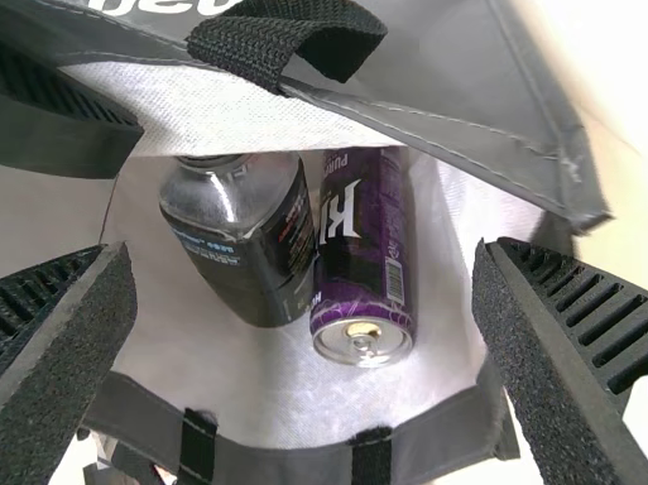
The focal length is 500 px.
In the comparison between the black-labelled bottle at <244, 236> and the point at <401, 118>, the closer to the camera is the point at <401, 118>.
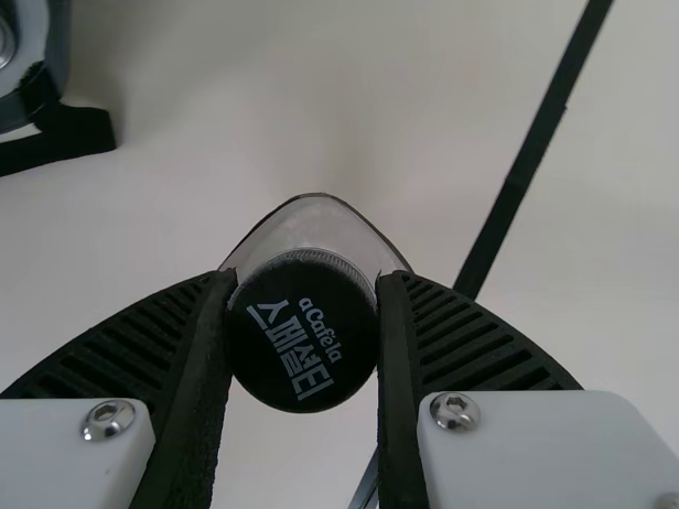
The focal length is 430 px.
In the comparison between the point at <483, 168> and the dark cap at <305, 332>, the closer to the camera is the dark cap at <305, 332>.
